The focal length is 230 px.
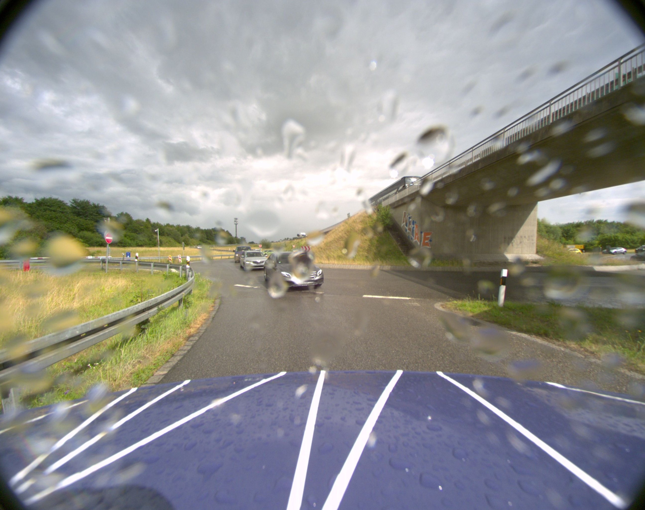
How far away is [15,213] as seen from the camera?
3265 cm

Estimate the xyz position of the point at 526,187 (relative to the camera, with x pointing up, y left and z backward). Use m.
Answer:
(4.23, -12.32, -13.74)

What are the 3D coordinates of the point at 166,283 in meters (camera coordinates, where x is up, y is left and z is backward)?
(-1.38, 8.35, -12.00)

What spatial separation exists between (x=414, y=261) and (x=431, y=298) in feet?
38.4

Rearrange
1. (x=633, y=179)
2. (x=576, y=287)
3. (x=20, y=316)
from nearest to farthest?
1. (x=20, y=316)
2. (x=576, y=287)
3. (x=633, y=179)

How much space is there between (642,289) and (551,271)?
4.89 m

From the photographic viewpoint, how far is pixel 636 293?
839 centimetres

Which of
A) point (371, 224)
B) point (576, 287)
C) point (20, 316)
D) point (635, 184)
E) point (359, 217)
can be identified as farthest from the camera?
point (359, 217)

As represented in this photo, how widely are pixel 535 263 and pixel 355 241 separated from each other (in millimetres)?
15540

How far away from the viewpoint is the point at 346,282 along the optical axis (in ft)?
37.1

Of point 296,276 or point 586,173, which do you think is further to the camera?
point 586,173

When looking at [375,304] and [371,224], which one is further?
[371,224]

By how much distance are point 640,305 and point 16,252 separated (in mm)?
55867

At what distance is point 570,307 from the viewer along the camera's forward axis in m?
6.41

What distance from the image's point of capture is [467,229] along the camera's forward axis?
20537 millimetres

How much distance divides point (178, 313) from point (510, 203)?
80.0ft

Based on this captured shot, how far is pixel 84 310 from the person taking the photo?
22.5 feet

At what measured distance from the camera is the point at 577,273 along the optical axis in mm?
13538

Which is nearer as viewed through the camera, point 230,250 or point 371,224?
point 371,224

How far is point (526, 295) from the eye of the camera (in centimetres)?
807

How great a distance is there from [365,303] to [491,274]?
10.3 meters

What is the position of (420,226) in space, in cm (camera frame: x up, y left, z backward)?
(277, -869, -2028)

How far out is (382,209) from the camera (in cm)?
2809
